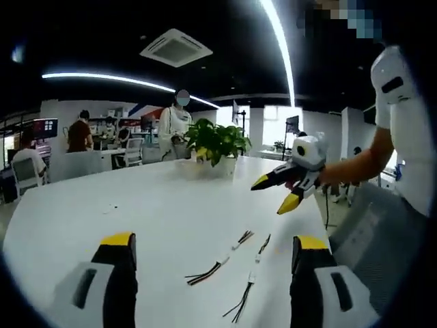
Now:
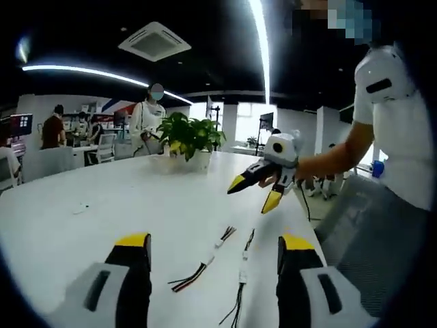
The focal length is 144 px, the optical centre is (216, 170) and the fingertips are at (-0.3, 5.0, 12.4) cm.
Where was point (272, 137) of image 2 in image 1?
[296, 140]
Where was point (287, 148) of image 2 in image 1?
[310, 151]
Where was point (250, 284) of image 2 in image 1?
[259, 285]
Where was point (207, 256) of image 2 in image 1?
[222, 256]
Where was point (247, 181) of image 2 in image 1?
[271, 180]
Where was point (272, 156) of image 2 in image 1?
[297, 159]
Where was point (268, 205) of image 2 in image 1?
[284, 206]
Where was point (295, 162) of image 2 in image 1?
[319, 166]
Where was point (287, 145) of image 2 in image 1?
[309, 148]
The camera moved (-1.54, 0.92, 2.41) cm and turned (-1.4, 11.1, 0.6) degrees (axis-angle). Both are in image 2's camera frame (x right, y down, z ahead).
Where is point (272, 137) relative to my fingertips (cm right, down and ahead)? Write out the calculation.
Match in image 1: (296, 140)
Lens distortion: too large to triangulate
Estimated depth ≈ 29.2 cm
Right of the camera ≈ 12.2 cm
Down from the camera ≈ -7.2 cm
From the fingertips = (right, down, depth) − fingertips = (12.2, -7.2, 29.2) − (-0.3, 5.0, 12.4) = (12.5, -12.2, 16.8) cm
Between the fingers? no
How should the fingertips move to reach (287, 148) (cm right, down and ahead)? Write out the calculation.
Match in image 1: (310, 151)
Lens distortion: too large to triangulate
Estimated depth ≈ 27.5 cm
Right of the camera ≈ 14.9 cm
Down from the camera ≈ -4.6 cm
From the fingertips = (right, down, depth) − fingertips = (14.9, -4.6, 27.5) − (-0.3, 5.0, 12.4) = (15.2, -9.6, 15.1) cm
Between the fingers? no
